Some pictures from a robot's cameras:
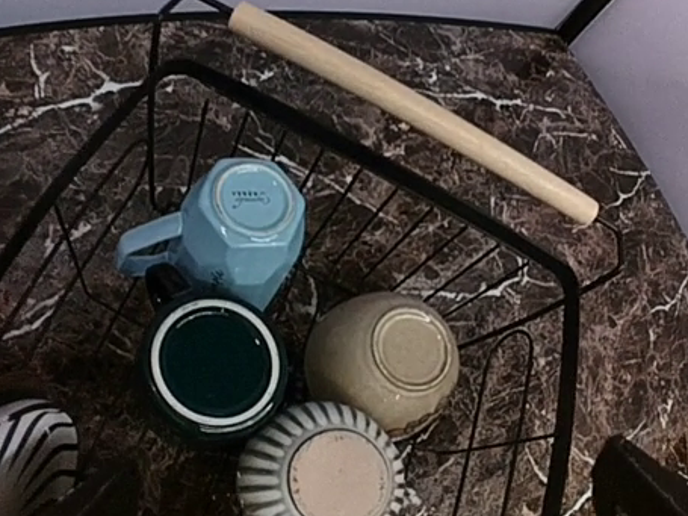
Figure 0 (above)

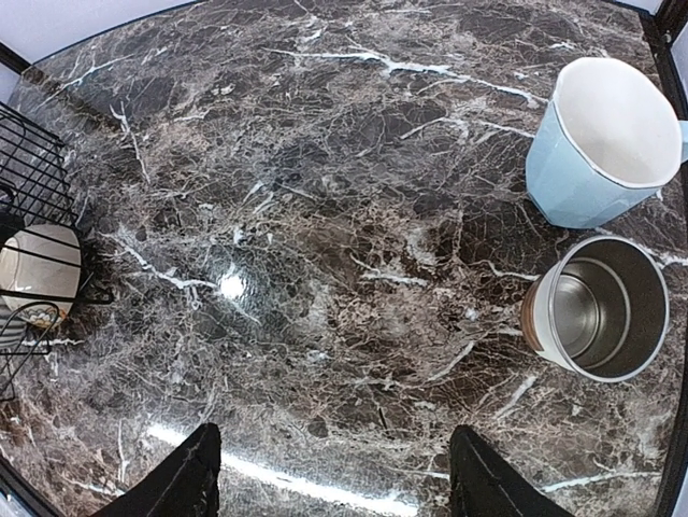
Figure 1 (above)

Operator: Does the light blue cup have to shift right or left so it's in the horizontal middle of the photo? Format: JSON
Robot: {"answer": "left"}
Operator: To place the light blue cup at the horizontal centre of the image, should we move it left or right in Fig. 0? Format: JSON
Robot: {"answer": "right"}
